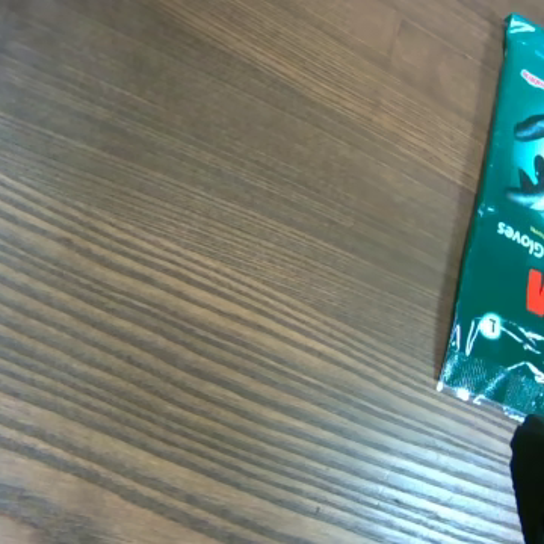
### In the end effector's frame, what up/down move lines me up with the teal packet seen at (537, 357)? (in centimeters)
Shift 10.5 centimeters down.

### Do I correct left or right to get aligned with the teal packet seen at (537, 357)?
right

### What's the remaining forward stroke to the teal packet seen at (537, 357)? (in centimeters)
About 17.4 centimeters along the axis.

